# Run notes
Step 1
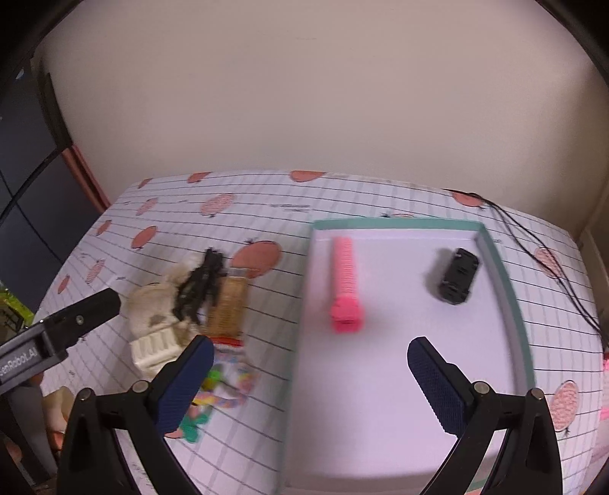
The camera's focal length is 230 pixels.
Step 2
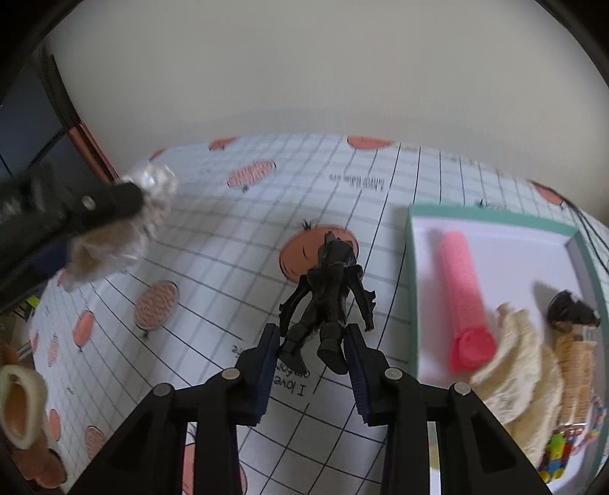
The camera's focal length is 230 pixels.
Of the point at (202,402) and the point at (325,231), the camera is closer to the point at (202,402).
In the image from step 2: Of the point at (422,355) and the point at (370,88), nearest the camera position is the point at (422,355).
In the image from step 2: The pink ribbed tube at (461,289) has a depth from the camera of 14 cm.
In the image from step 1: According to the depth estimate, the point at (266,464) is 15 cm from the camera.
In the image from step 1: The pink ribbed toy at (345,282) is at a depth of 23 cm.
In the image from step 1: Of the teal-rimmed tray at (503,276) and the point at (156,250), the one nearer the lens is the teal-rimmed tray at (503,276).
